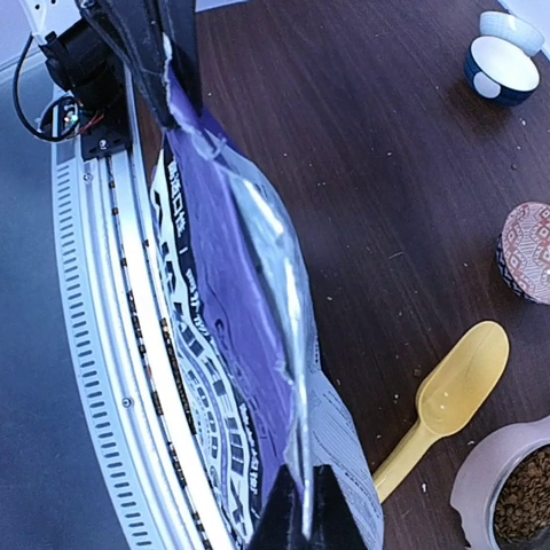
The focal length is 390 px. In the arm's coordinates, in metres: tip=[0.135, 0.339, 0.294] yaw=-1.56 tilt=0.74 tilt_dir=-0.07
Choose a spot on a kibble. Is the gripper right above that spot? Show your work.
Kibble: at (542, 489)
Going straight down, the gripper lands at: (286, 420)
Gap right in the picture ≈ 0.240 m
Gap up in the picture ≈ -0.089 m
Picture right, in the arm's axes = (cos(yaw), sin(yaw)) = (cos(-1.56), sin(-1.56)) = (0.011, -1.000)
Picture up, in the arm's axes = (-sin(yaw), cos(yaw)) = (1.000, 0.011)
Move = gap right × picture right + gap up × picture up = 0.240 × (0.011, -1.000) + (-0.089) × (1.000, 0.011) = (-0.086, -0.241) m
New position = tip + move = (0.135, 0.339) + (-0.086, -0.241) = (0.049, 0.098) m
Length of the move = √((-0.086)² + (-0.241)²) = 0.256 m
Lined up (within 0.02 m)? 0.256 ≥ 0.02, so no
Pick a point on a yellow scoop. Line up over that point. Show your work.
Yellow scoop: at (453, 392)
Going straight down, the gripper lands at: (286, 420)
Gap right in the picture ≈ 0.154 m
Gap up in the picture ≈ 0.020 m
Picture right, in the arm's axes = (cos(yaw), sin(yaw)) = (cos(-1.56), sin(-1.56)) = (0.011, -1.000)
Picture up, in the arm's axes = (-sin(yaw), cos(yaw)) = (1.000, 0.011)
Move = gap right × picture right + gap up × picture up = 0.154 × (0.011, -1.000) + 0.020 × (1.000, 0.011) = (0.022, -0.154) m
New position = tip + move = (0.135, 0.339) + (0.022, -0.154) = (0.157, 0.185) m
Length of the move = √(0.022² + (-0.154)²) = 0.156 m
Lined up before moving (within 0.02 m)? 0.156 ≥ 0.02, so no
